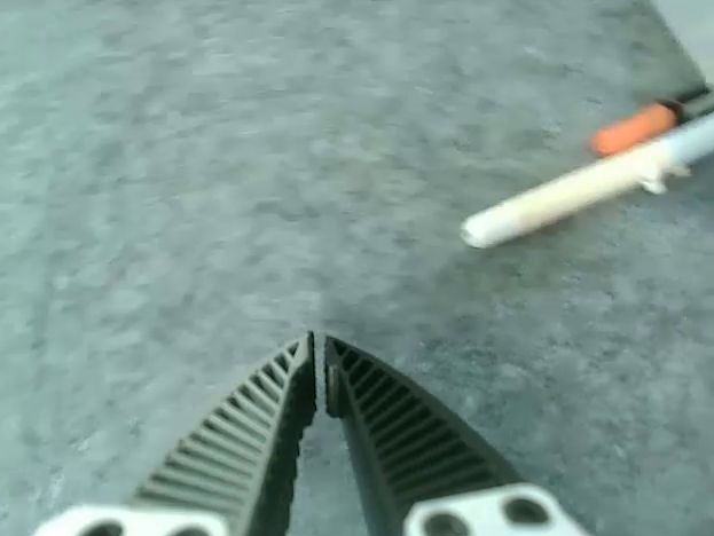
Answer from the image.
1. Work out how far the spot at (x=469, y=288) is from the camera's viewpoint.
6.4 inches
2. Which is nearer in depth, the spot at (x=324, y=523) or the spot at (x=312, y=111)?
the spot at (x=324, y=523)
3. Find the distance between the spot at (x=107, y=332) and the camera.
6.3 inches
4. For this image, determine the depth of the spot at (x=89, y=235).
6.6 inches
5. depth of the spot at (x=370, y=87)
7.1 inches
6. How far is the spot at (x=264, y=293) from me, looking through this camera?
6.4 inches
